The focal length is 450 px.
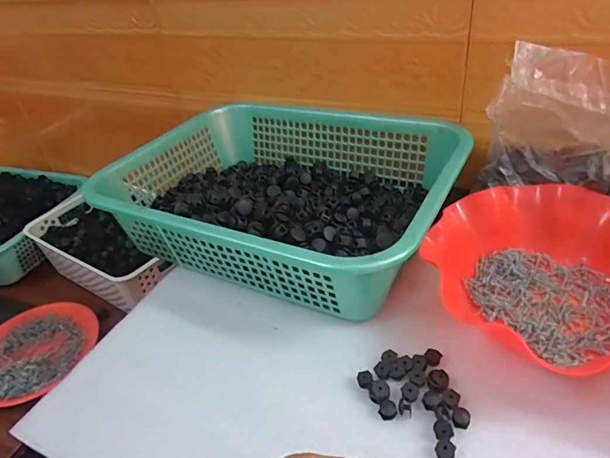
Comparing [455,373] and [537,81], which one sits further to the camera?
[537,81]

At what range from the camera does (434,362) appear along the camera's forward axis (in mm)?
387

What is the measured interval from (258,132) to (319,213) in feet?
0.872

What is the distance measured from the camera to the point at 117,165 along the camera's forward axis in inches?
22.04

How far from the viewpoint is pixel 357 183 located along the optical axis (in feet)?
1.941

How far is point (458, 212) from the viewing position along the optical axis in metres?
0.472

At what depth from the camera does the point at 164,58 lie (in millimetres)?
727

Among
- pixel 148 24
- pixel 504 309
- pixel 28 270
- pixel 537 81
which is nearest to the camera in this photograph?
pixel 504 309

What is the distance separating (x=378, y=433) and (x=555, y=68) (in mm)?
409

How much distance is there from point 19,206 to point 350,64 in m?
0.755

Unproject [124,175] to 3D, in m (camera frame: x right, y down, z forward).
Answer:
(-0.224, -0.066, 0.563)

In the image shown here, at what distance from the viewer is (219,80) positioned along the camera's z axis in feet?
2.327

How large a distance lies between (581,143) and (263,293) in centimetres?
38.8

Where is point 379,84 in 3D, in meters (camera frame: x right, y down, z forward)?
(0.099, -0.192, 0.600)

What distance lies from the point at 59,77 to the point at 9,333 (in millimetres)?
713

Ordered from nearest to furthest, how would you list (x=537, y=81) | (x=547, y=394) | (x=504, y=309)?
(x=547, y=394), (x=504, y=309), (x=537, y=81)

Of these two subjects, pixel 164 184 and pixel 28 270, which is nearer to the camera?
pixel 164 184

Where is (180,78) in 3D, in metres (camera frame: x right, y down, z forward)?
(-0.206, -0.249, 0.748)

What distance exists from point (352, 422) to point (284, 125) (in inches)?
17.21

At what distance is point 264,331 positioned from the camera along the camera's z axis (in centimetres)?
43.5

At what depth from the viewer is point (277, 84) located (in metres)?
0.659

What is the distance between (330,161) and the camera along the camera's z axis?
2.129 ft

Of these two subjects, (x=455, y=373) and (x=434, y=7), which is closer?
(x=455, y=373)
